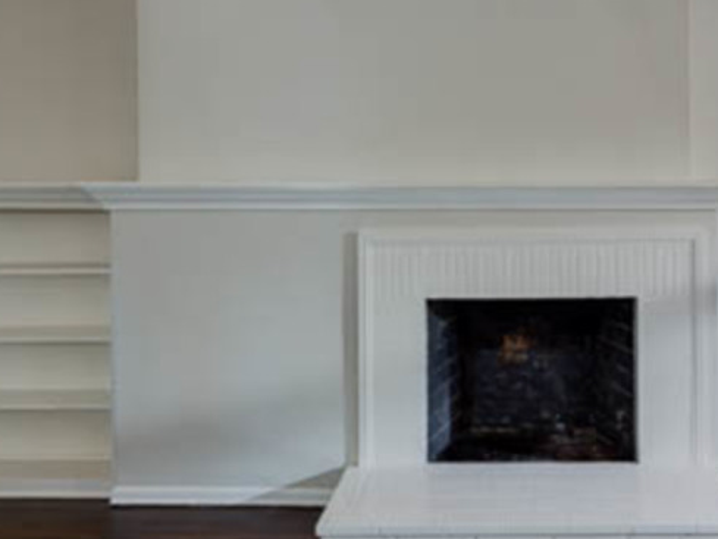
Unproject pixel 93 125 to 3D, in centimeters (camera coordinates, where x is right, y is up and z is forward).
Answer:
(-109, 60, 440)

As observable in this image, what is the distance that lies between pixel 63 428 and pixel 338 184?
165 centimetres

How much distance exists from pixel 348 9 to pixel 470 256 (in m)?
1.06

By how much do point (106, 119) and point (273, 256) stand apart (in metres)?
1.03

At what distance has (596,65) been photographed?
12.5 feet

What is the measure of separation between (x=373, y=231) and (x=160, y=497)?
131 cm

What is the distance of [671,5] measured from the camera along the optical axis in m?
3.75

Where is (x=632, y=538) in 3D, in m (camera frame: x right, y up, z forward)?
(0.85, -0.84, 3.04)

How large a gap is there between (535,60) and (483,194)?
575 mm

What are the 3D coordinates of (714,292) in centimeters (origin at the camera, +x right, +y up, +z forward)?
(133, -9, 364)

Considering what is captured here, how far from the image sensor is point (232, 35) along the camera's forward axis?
3.99 metres

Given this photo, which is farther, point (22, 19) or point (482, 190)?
point (22, 19)

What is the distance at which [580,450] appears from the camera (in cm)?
387

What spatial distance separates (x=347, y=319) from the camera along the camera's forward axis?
3.88 m

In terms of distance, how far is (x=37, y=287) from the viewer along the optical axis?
4.48 metres

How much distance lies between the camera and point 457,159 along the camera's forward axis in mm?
3894

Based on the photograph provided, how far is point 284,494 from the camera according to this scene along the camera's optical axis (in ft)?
12.8

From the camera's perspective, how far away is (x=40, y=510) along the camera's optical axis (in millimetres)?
3997

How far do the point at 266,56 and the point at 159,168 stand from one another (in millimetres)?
599
